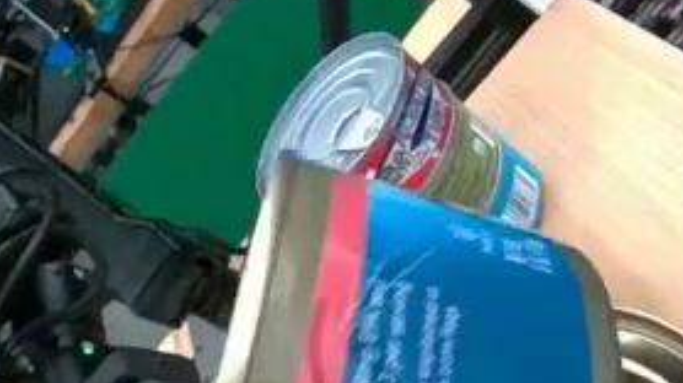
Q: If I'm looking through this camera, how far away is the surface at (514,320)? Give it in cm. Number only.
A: 9.1
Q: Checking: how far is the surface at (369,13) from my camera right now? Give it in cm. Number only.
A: 189.6
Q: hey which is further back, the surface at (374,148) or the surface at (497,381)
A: surface at (374,148)
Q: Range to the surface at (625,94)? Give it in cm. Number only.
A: 36.3
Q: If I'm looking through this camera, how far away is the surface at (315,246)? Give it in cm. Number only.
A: 9.0
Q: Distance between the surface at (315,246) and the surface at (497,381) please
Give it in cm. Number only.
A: 2.5
